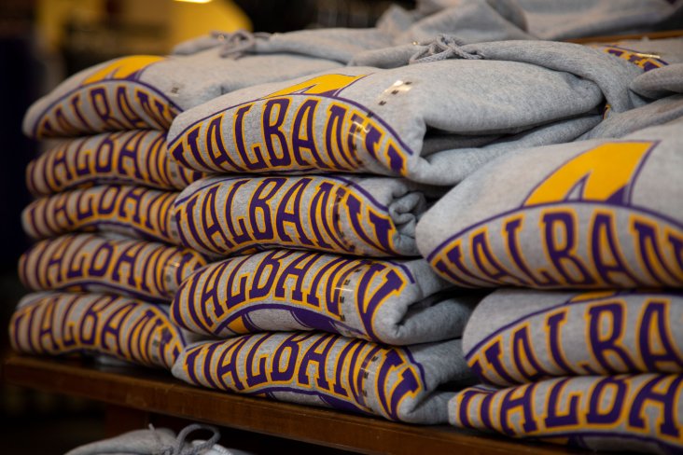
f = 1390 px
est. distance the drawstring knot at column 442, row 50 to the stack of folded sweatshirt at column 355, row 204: 0.24 metres
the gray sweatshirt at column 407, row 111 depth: 1.35 metres
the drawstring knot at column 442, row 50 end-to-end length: 0.08 metres
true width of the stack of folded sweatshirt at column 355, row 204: 0.38 metres
